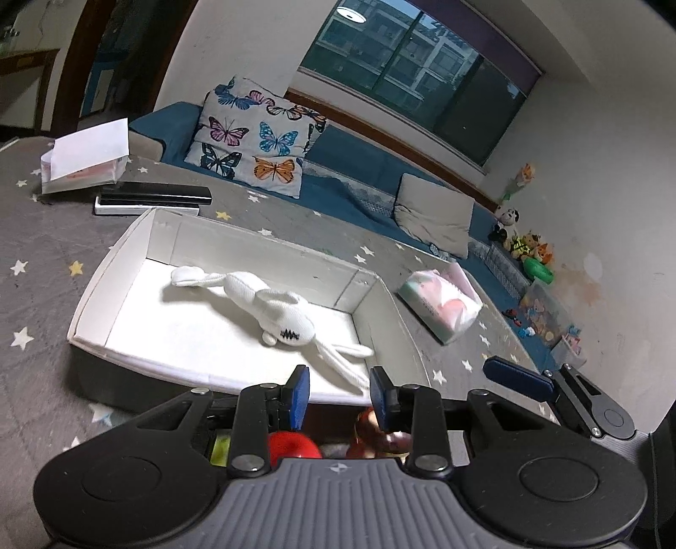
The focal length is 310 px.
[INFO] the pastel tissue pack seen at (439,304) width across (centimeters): 12.2
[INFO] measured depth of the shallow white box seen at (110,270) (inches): 7.9
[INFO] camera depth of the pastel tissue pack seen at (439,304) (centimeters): 46.9
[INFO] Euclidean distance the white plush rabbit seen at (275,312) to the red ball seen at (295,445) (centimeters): 13.1
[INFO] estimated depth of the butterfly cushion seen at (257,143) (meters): 1.402
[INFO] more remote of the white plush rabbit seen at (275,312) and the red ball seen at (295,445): white plush rabbit
